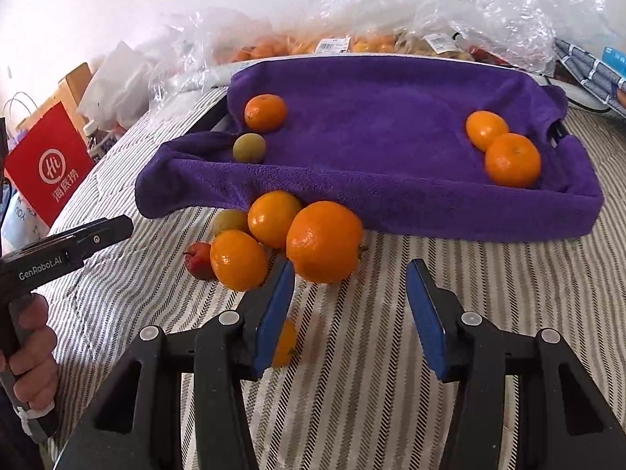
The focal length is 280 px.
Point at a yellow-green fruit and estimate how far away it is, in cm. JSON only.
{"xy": [250, 148], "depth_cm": 20.7}
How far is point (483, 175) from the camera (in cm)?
18.4
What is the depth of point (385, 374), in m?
0.109
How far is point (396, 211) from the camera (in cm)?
15.4
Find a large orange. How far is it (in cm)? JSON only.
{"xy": [325, 234], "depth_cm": 12.7}
